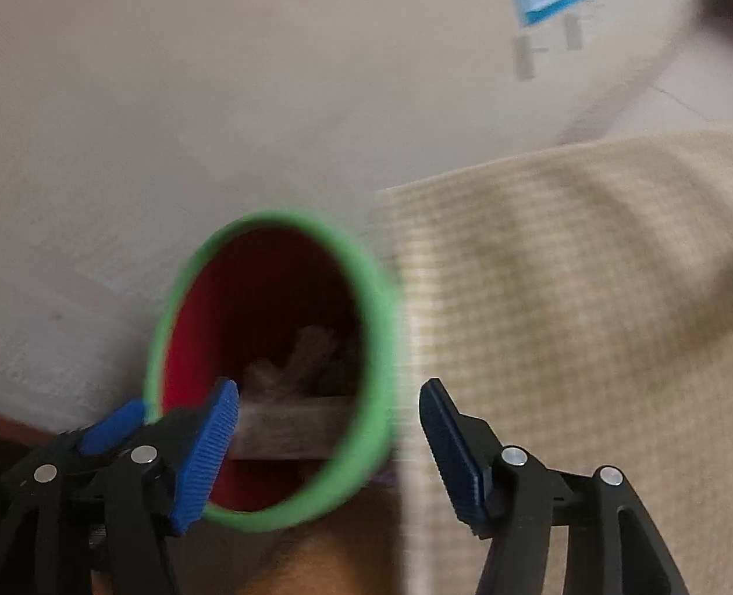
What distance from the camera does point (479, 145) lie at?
0.559m

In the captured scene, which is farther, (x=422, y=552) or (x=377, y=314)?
(x=377, y=314)

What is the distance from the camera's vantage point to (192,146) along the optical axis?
1.118 ft

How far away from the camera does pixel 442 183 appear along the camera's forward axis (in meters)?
0.252

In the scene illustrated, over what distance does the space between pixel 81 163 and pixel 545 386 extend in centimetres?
45.7

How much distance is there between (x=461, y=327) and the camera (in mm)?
204

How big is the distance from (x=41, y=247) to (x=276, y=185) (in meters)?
0.323

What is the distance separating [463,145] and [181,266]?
48.0cm

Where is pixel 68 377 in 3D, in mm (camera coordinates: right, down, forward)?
(-523, 147, 460)

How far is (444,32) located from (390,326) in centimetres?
41.8

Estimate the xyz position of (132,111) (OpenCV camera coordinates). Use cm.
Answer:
(-23.5, -19.5, 27.3)

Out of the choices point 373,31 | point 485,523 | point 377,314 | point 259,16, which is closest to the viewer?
point 485,523

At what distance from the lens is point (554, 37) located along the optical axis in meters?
0.447

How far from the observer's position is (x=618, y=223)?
18.7 cm

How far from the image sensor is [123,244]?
0.372m

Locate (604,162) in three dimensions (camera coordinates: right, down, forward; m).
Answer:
(0.177, -0.097, 0.206)

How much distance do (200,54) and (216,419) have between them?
0.356 metres

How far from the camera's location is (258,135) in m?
0.374

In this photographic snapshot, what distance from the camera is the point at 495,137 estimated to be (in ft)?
1.848

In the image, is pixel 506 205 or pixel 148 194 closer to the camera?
pixel 506 205

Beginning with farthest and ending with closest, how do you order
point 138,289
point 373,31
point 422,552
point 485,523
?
point 138,289 → point 373,31 → point 422,552 → point 485,523

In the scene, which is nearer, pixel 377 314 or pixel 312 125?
pixel 377 314

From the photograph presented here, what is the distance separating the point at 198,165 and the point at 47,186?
0.615 ft
